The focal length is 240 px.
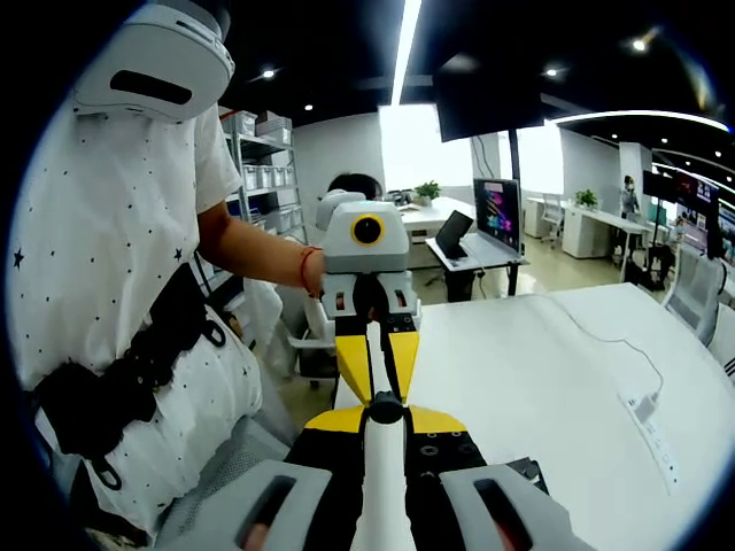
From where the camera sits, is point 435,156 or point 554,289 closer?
point 554,289

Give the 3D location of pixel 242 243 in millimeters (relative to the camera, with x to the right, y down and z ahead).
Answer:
(-200, -70, 314)

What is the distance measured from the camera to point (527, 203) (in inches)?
142.31

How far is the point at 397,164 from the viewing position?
379.5 centimetres

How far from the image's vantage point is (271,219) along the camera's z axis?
235.1 centimetres

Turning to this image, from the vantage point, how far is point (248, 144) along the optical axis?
175.1cm

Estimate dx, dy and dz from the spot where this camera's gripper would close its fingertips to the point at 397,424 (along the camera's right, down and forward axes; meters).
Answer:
(0.028, 0.163, 0.244)

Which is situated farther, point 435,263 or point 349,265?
point 435,263

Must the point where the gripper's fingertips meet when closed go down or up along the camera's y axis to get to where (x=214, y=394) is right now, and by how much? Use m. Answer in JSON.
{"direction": "down", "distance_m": 0.043}

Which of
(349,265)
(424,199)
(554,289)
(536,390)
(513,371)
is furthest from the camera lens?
(424,199)

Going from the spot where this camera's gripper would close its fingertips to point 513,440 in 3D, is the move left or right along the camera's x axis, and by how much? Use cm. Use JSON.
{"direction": "right", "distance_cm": 21.4}

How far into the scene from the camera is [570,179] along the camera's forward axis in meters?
3.293

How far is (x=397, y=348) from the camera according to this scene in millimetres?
161

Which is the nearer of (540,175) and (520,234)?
(520,234)

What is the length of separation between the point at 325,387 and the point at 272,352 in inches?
19.78

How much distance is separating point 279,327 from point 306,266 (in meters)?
0.689

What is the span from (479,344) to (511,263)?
31.8 cm

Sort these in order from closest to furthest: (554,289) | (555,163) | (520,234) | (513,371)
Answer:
(513,371) → (520,234) → (554,289) → (555,163)

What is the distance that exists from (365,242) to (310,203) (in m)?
4.327

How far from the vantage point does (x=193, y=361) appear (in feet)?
0.592

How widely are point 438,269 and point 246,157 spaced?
9.179 feet

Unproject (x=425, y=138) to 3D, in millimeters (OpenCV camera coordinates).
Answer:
(807, -2662, 3583)

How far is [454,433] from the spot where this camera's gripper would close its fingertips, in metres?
0.055

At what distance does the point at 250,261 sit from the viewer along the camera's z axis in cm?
31.7

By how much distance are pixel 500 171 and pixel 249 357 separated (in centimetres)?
468.3

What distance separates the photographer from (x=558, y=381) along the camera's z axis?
37.4 centimetres

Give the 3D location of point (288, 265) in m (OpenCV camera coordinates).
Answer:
(-0.123, -0.035, 0.317)
